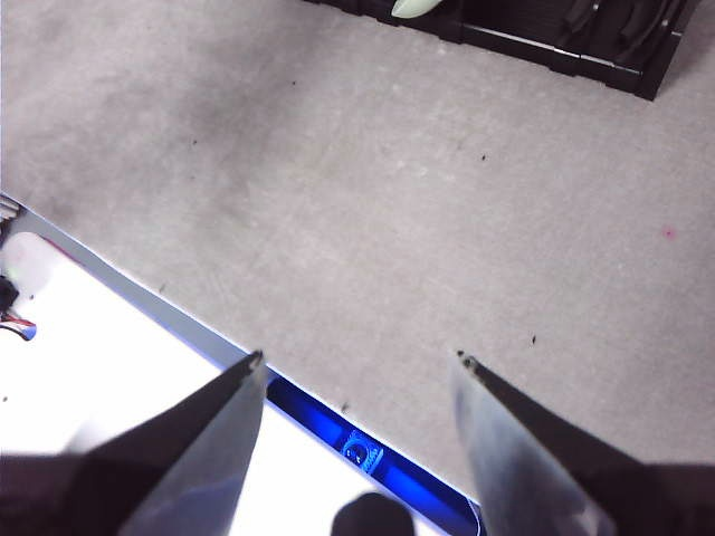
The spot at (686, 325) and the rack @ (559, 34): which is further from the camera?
The rack @ (559, 34), I'd say.

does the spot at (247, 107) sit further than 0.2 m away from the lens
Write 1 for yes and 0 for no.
1

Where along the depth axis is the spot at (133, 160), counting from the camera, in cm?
The camera is 55.0 cm from the spot at (133, 160).

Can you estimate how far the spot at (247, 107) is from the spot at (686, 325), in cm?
It comes to 44.8 cm.

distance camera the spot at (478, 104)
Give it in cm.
46.7 cm or so.

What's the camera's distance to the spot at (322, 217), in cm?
It's 47.5 cm away.

